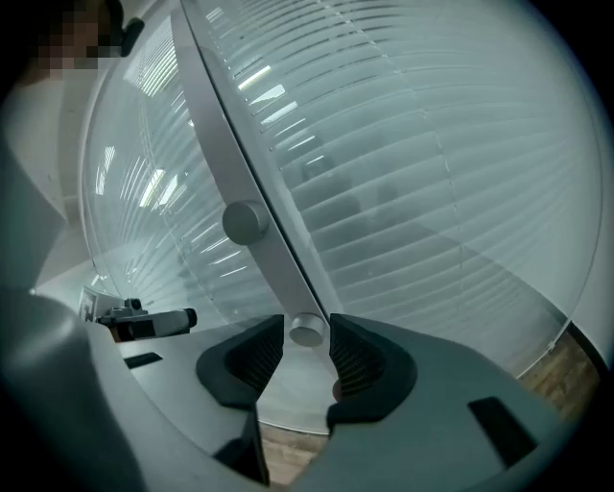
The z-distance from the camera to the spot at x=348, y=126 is 3 inches.
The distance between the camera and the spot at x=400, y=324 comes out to 5 inches.
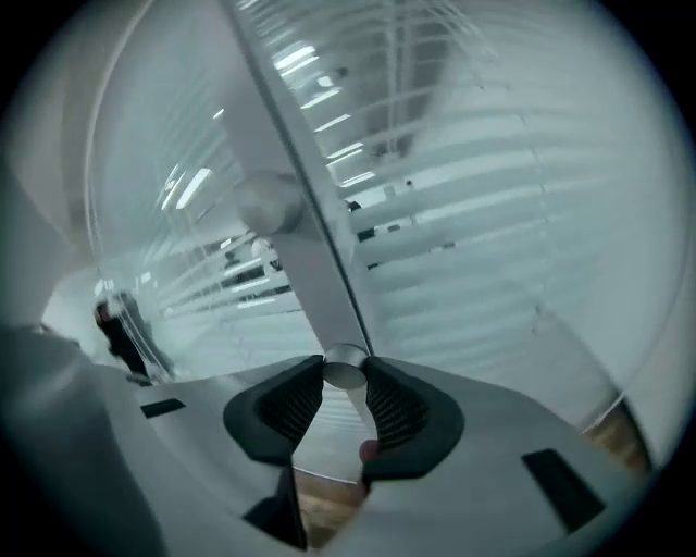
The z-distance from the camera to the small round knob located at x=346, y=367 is 4 inches.
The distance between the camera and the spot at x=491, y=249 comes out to 3 inches.
